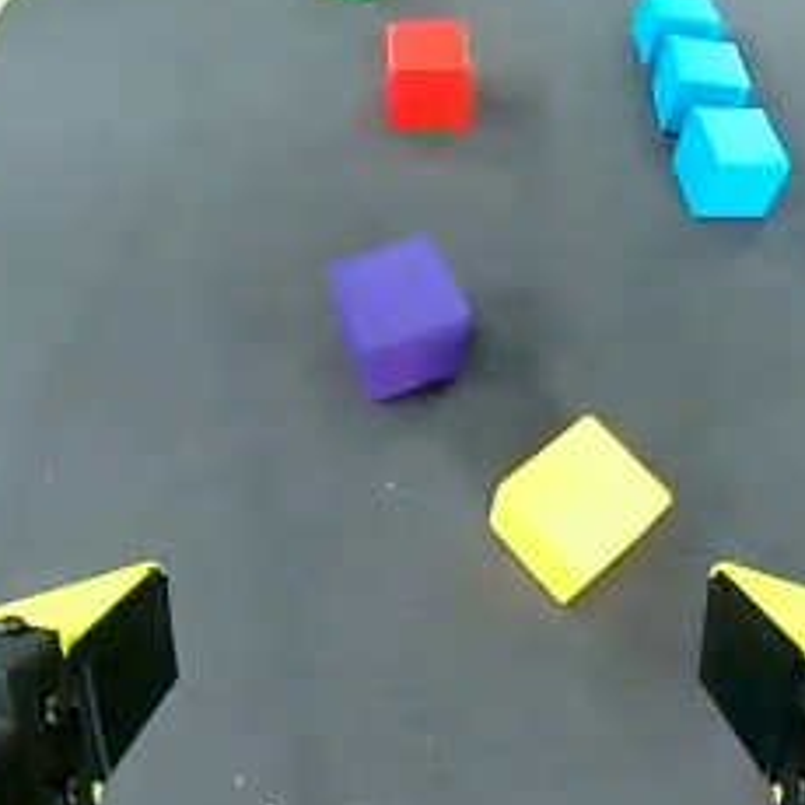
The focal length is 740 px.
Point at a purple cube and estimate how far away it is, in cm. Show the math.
Location: (407, 316)
Endpoints: (381, 246), (428, 385)
Size in the image = √((428 − 381)² + (385 − 246)²) = 147 px
Physical size ≈ 4.0 cm
Distance from the camera = focal length × physical size ÷ size in the image = 740 × 4.0 ÷ 147 = 20.1 cm
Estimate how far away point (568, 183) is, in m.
0.263
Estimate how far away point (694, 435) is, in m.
0.209
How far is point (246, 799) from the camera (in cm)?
14.6
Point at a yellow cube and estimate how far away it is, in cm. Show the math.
Location: (586, 498)
Endpoints: (530, 461), (621, 553)
Size in the image = √((621 − 530)² + (553 − 461)²) = 129 px
Physical size ≈ 3.0 cm
Distance from the camera = focal length × physical size ÷ size in the image = 740 × 3.0 ÷ 129 = 17.2 cm
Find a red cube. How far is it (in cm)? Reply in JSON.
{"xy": [428, 54], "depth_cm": 25.6}
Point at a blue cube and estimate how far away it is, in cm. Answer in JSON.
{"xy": [733, 166], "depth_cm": 23.6}
